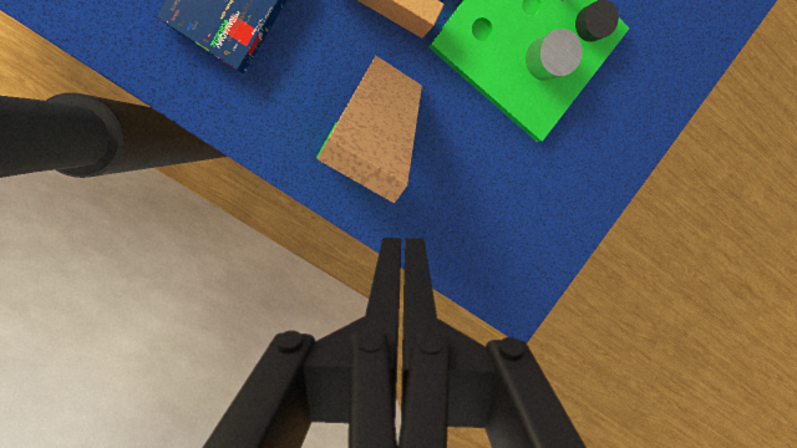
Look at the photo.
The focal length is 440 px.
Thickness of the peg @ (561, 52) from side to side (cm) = 5.1
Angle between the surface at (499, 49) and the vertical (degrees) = 90
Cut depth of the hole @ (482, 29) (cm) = 1.2
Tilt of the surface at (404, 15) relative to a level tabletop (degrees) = 89
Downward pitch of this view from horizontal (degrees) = 76
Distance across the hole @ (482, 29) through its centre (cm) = 2.6
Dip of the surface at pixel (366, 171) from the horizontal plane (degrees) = 26
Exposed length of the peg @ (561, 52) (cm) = 3.8
